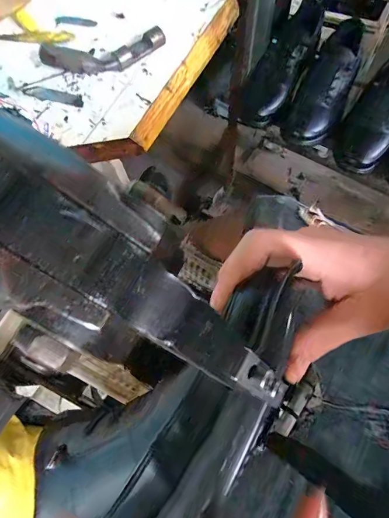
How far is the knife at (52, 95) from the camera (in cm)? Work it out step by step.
Opposite edges: (21, 90), (83, 102)
Physical size parallel to the image plane ~ 8.2 cm
Apparent size = sqrt((83 - 21)**2 + (102 - 90)**2) = 63 px
Focal length ~ 340 px
Depth = focal length * physical size / apparent size = 340 * 8.2 / 63 = 44.3 cm
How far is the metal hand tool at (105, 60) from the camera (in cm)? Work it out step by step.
Opposite edges: (41, 62), (165, 42)
Physical size parallel to the image plane ~ 16.7 cm
Apparent size = sqrt((165 - 41)**2 + (62 - 42)**2) = 126 px
Depth = focal length * physical size / apparent size = 340 * 16.7 / 126 = 45.1 cm
